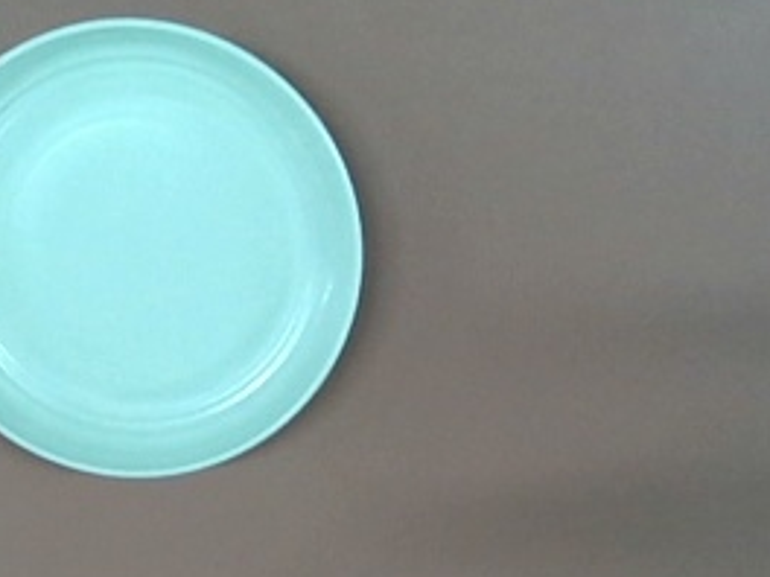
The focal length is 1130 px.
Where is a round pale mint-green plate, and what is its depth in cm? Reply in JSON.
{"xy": [132, 228], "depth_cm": 50.6}
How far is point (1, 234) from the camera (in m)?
0.504
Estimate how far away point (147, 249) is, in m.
0.509
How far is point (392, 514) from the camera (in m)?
0.551
